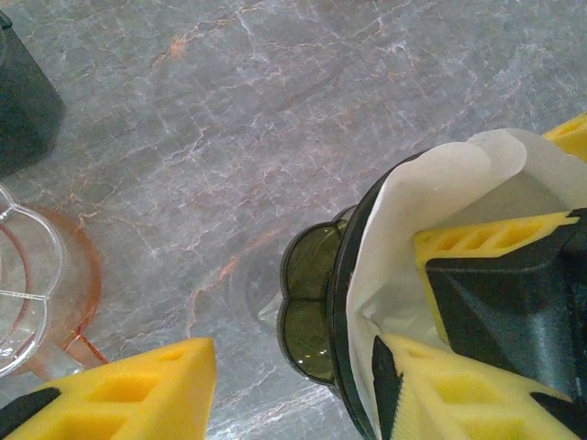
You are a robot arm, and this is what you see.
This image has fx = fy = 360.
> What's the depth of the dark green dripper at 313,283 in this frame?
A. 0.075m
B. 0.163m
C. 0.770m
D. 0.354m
B
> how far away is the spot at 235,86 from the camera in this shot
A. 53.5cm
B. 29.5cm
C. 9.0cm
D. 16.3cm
B
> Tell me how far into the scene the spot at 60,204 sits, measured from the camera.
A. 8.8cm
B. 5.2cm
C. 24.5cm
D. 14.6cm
C
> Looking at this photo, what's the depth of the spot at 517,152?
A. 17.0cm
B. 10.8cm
B
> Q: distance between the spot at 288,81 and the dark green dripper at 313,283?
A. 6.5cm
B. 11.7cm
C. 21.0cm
C
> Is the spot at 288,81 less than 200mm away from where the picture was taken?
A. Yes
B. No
B
